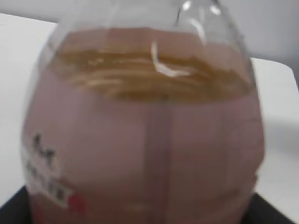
- pixel column 283, row 197 distance from viewpoint: 28.5 cm
- pixel column 286, row 195 distance from viewpoint: 28.7 cm
- pixel column 264, row 179 distance from viewpoint: 30.0 cm
- pixel column 275, row 88 distance from viewpoint: 46.5 cm
- pixel column 7, row 5 distance from viewpoint: 63.1 cm
